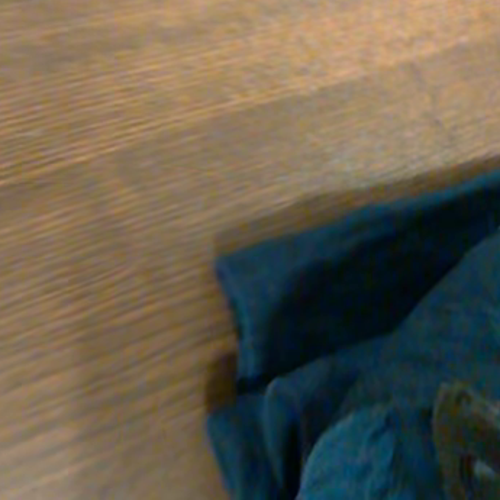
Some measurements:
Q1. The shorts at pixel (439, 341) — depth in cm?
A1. 14.9 cm.

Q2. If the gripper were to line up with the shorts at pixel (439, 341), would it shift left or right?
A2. Right.

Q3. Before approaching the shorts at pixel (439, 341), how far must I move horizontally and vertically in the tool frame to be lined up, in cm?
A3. Right by 7.5 cm, then down by 2.2 cm.

